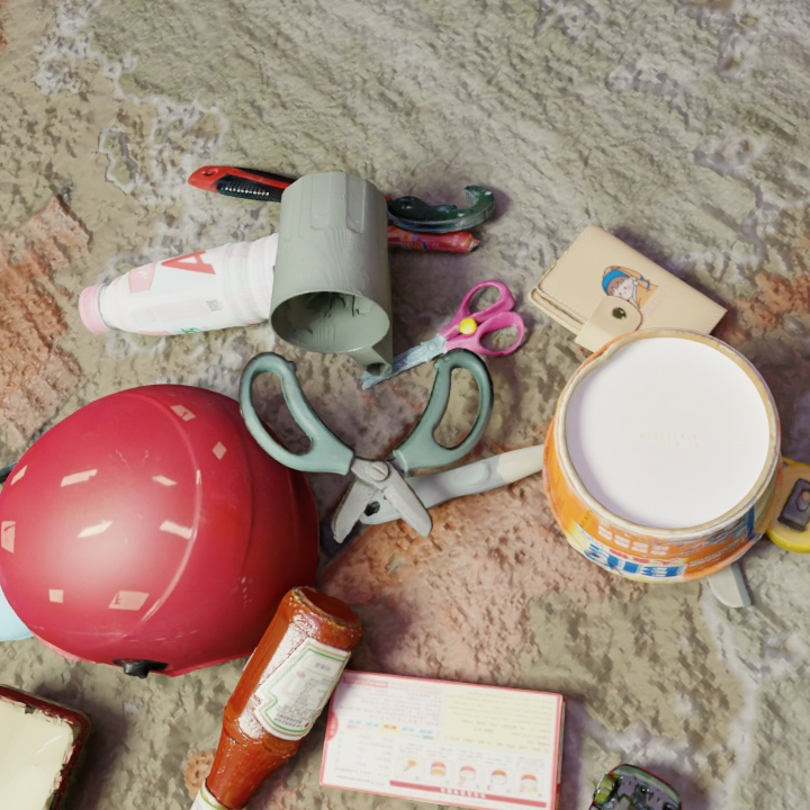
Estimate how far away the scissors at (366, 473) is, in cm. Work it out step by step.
Edges: (240, 412), (491, 412)
Real size across the line of sight: about 17.2 cm
Size in the image = 491 - 240 = 251 px
Focal length: about 1030 px
Depth = focal length * real size / size in the image = 1030 * 17.2 / 251 = 70.6 cm
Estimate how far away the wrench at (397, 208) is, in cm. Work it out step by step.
Edges: (190, 185), (496, 208)
Real size across the line of sight: about 24.8 cm
Size in the image = sqrt((496 - 190)^2 + (208 - 185)^2) = 307 px
Depth = focal length * real size / size in the image = 1030 * 24.8 / 307 = 83.2 cm
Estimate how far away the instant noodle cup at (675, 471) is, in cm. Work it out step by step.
Edges: (658, 329), (658, 582)
Real size across the line of sight: about 15.1 cm
Size in the image = 582 - 329 = 253 px
Depth = focal length * real size / size in the image = 1030 * 15.1 / 253 = 61.5 cm
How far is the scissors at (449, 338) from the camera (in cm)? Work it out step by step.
Edges: (362, 374), (526, 335)
Real size across the line of sight: about 12.5 cm
Size in the image = sqrt((526 - 362)^2 + (374 - 335)^2) = 169 px
Depth = focal length * real size / size in the image = 1030 * 12.5 / 169 = 76.2 cm
